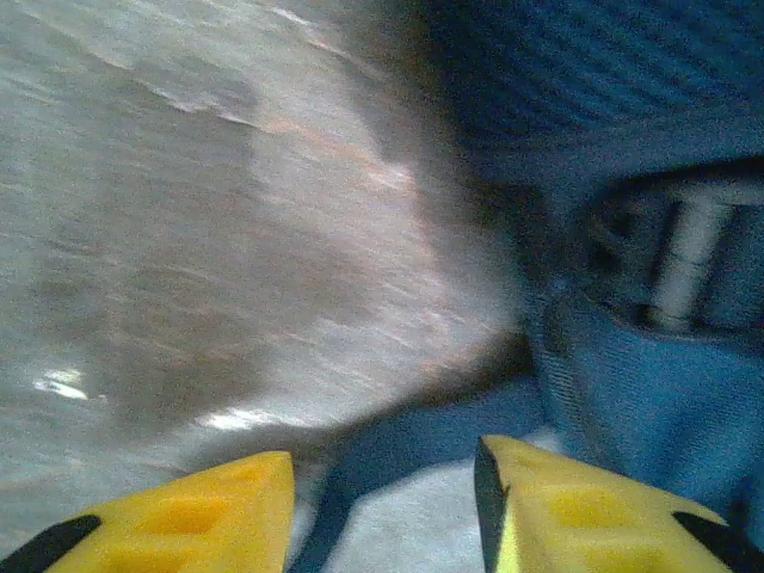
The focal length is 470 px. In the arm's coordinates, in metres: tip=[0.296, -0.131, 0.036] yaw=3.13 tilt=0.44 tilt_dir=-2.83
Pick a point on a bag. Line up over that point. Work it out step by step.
Bag: pixel (646, 393)
Going straight down, the gripper lands at: (339, 397)
Gap right in the image ~ 0.067 m
Gap up in the image ~ 0.002 m
Image right, in the arm's axes = (cos(yaw), sin(yaw)) = (cos(3.13), sin(3.13)) = (-1.000, 0.012)
Image up, in the arm's axes = (-sin(yaw), cos(yaw)) = (-0.012, -1.000)
Move = gap right * image right + gap up * image up = 0.067 * (-1.000, 0.012) + 0.002 * (-0.012, -1.000) = (-0.067, -0.001) m
New position = tip + move = (0.296, -0.131) + (-0.067, -0.001) = (0.229, -0.132) m
Distance to move = sqrt((-0.067)**2 + (-0.001)**2) = 0.067 m
Lined up already (within 0.02 m)? 0.067 >= 0.02, so no
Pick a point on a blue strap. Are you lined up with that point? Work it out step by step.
Blue strap: pixel (406, 431)
Going straight down, the gripper lands at: (339, 397)
Gap right in the image ~ 0.017 m
Gap up in the image ~ -0.014 m
Image right, in the arm's axes = (cos(yaw), sin(yaw)) = (cos(3.13), sin(3.13)) = (-1.000, 0.012)
Image up, in the arm's axes = (-sin(yaw), cos(yaw)) = (-0.012, -1.000)
Move = gap right * image right + gap up * image up = 0.017 * (-1.000, 0.012) + (-0.014) * (-0.012, -1.000) = (-0.017, 0.014) m
New position = tip + move = (0.296, -0.131) + (-0.017, 0.014) = (0.279, -0.117) m
Distance to move = sqrt((-0.017)**2 + 0.014**2) = 0.022 m
Lined up (within 0.02 m)? 0.022 >= 0.02, so no
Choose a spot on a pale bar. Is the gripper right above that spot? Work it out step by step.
Pale bar: pixel (685, 257)
Going straight down, the gripper lands at: (339, 397)
Gap right in the image ~ 0.056 m
Gap up in the image ~ 0.039 m
Image right, in the arm's axes = (cos(yaw), sin(yaw)) = (cos(3.13), sin(3.13)) = (-1.000, 0.012)
Image up, in the arm's axes = (-sin(yaw), cos(yaw)) = (-0.012, -1.000)
Move = gap right * image right + gap up * image up = 0.056 * (-1.000, 0.012) + 0.039 * (-0.012, -1.000) = (-0.056, -0.038) m
New position = tip + move = (0.296, -0.131) + (-0.056, -0.038) = (0.240, -0.169) m
Distance to move = sqrt((-0.056)**2 + (-0.038)**2) = 0.068 m
Lined up (within 0.02 m)? 0.068 >= 0.02, so no
